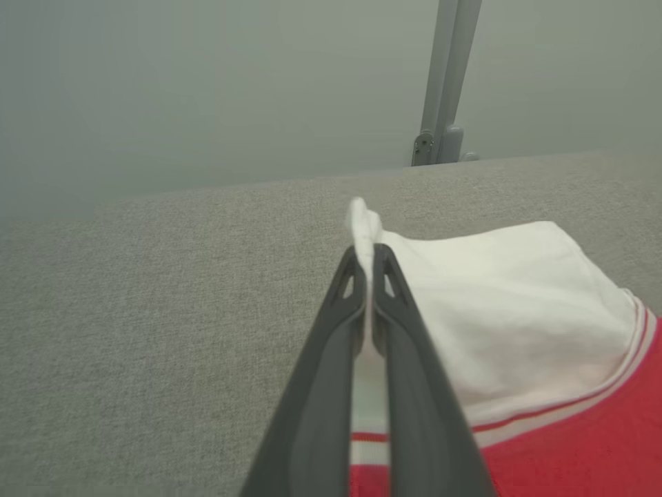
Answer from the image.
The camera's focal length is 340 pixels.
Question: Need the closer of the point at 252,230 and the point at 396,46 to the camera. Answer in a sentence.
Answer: The point at 252,230 and the point at 396,46 differ in depth, and the closer of them is the point at 252,230.

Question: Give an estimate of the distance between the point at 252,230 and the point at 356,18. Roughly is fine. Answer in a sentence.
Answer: Measured in 3D, the distance from the point at 252,230 to the point at 356,18 is 0.38 m.

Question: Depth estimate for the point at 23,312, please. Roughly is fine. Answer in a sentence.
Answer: By my estimate, the point at 23,312 is 0.20 m from the camera.

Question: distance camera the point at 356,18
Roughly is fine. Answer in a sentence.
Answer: The camera sees the point at 356,18 at a depth of 0.45 m.

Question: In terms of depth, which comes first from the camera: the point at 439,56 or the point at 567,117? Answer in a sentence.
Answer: Out of the point at 439,56 and the point at 567,117, closest to the camera is the point at 439,56.

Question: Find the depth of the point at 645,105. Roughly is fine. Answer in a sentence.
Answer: The distance from the camera to the point at 645,105 comes out to 0.61 m.

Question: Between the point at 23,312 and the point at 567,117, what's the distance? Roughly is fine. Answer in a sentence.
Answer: The point at 23,312 and the point at 567,117 sit about 0.82 m from each other.

